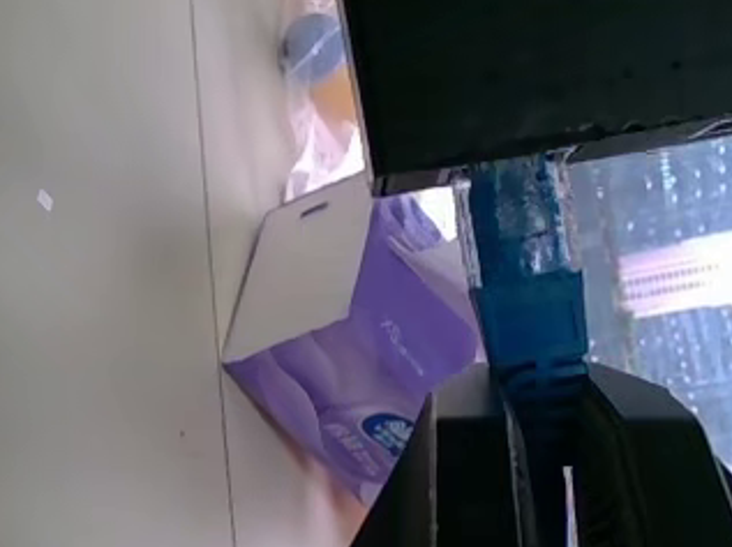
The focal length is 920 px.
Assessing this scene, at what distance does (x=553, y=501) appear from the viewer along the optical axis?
0.296ft

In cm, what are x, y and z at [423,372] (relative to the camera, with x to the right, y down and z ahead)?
(2.3, 3.9, 35.2)

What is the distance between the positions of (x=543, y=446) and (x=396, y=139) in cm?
3.4

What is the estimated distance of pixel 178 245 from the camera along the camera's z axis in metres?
0.34

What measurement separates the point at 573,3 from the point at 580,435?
0.04 m

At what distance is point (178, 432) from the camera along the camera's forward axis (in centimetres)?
30.2

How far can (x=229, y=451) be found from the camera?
1.106 feet

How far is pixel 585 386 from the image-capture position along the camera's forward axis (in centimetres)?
8.7

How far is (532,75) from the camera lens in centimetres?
8.1

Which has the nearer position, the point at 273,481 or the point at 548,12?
the point at 548,12

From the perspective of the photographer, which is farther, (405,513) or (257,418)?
(257,418)

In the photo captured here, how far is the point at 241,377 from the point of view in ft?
1.17

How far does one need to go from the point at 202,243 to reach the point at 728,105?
0.983 feet

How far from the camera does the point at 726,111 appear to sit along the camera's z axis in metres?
0.08

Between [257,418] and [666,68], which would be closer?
[666,68]

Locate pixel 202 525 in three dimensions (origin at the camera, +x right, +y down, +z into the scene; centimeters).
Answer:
(-5.4, 8.4, 29.8)

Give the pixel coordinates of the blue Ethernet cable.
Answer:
(523,268)
